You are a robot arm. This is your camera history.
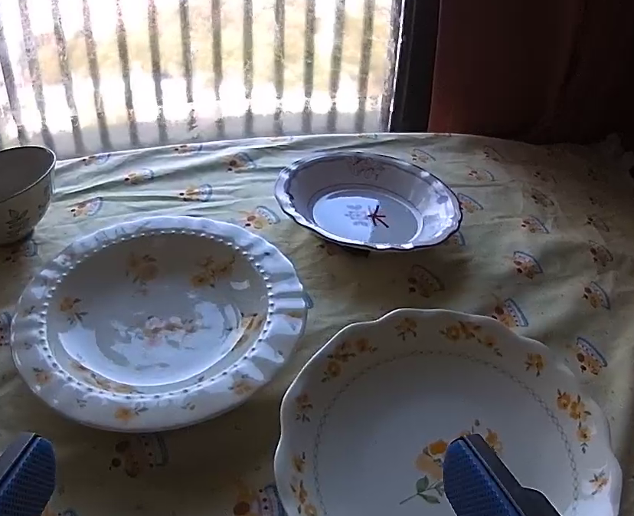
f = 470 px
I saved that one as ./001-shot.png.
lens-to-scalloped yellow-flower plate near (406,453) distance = 26 cm
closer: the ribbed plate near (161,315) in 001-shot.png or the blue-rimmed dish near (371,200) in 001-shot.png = the ribbed plate
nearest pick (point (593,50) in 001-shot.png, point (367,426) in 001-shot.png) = point (367,426) in 001-shot.png
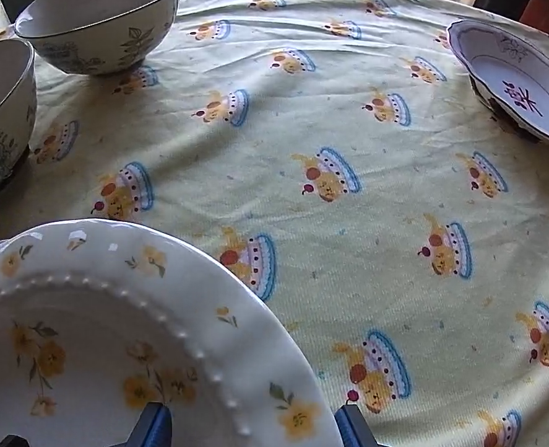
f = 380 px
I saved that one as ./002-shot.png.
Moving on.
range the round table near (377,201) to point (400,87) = 12 cm
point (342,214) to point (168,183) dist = 10 cm
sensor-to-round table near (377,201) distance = 21 cm
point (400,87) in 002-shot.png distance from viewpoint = 28 cm
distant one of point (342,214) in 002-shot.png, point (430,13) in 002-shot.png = point (430,13) in 002-shot.png
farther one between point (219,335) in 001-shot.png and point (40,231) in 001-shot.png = point (40,231) in 001-shot.png
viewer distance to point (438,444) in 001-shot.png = 27 cm
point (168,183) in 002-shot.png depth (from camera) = 21 cm
